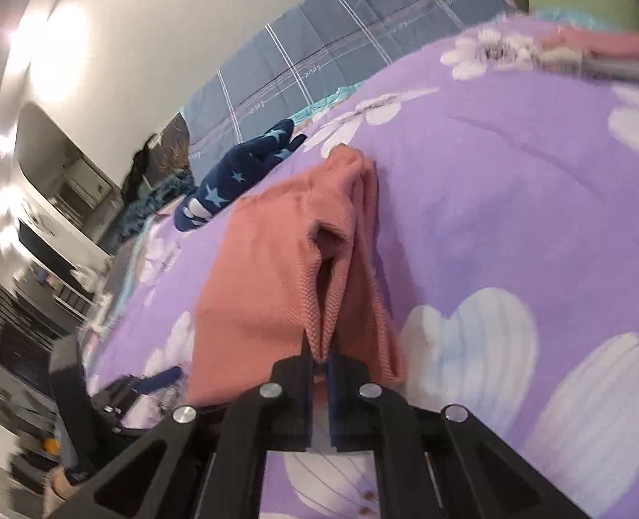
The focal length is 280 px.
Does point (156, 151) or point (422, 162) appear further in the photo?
point (156, 151)

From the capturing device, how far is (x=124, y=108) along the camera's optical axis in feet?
3.970

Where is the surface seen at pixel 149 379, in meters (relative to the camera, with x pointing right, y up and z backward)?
(-0.186, -0.130, -0.242)

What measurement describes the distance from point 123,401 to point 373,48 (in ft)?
3.568

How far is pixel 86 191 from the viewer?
9.607 feet

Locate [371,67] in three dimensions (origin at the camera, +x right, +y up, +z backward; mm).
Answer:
(172, 645, -760)

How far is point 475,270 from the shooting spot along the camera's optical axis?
13.9cm

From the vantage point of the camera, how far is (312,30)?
779mm

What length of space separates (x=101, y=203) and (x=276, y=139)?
4.147m

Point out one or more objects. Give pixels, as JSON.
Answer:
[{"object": "pink garment", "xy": [263, 286]}]

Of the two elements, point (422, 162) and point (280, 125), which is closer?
point (422, 162)

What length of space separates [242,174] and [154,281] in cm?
41.1

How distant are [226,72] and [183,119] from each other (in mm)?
331

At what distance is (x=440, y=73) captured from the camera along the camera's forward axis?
419 mm

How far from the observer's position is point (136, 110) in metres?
1.224

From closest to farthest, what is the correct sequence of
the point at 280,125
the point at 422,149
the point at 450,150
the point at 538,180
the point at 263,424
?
the point at 263,424 < the point at 538,180 < the point at 450,150 < the point at 422,149 < the point at 280,125

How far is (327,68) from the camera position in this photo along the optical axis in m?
0.807

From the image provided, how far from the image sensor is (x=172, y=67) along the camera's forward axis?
1.034 metres
